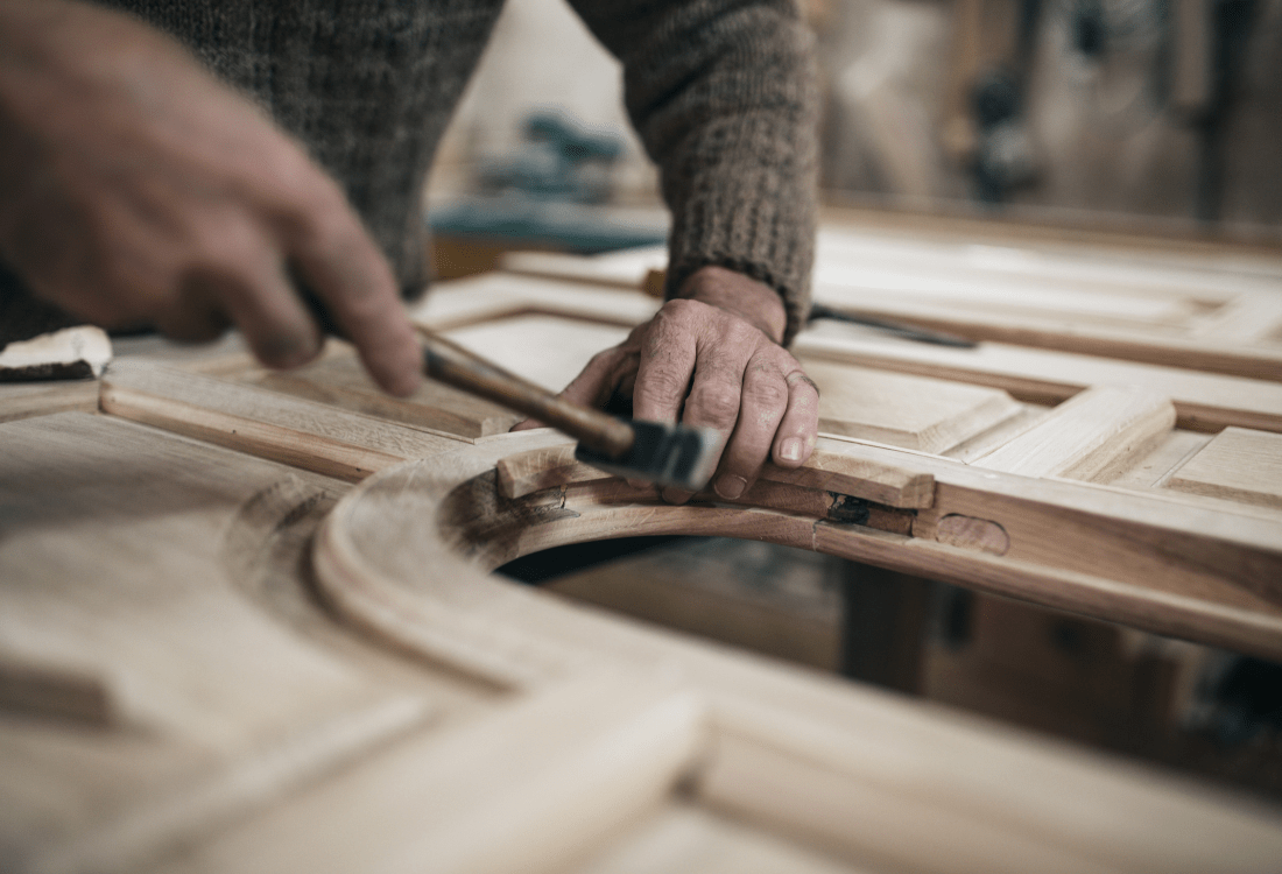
**I need to know: is the wooden chisel handle at (502, 388) over 30 cm from the camera?**
Yes

**The point at (173, 604) is it farther from camera than the chisel?**
No

**Please give distance of the wooden chisel handle at (502, 388) from the chisel at (573, 420). Tell me briefly.**
I'd say 3.9 cm.

**From the point at (173, 604), how far is the point at (359, 456)? Tell me briefly.**
I'd say 17.6 cm.

